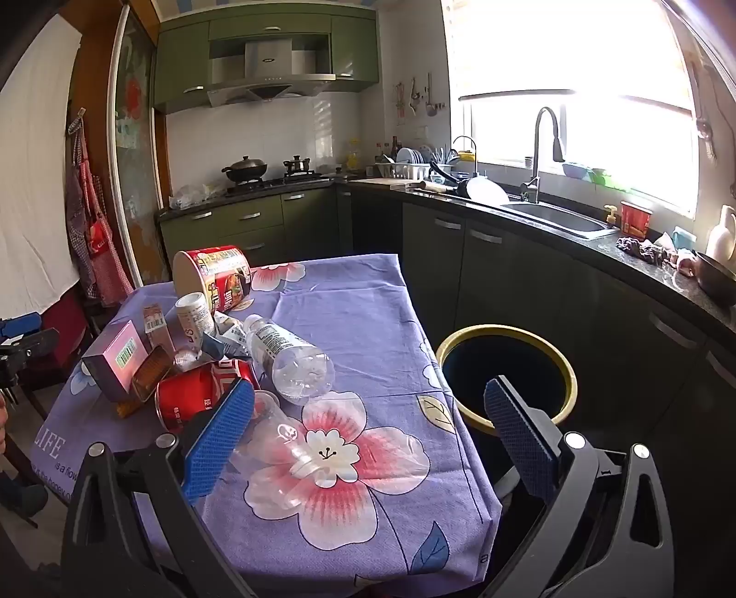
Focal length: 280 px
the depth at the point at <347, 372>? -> 33.1 cm.
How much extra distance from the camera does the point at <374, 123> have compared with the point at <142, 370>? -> 175.7 cm.
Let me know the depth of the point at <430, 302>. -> 119.4 cm.
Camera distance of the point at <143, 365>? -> 26.4 cm.
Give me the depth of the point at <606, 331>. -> 48.0 cm.
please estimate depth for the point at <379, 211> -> 140.0 cm.
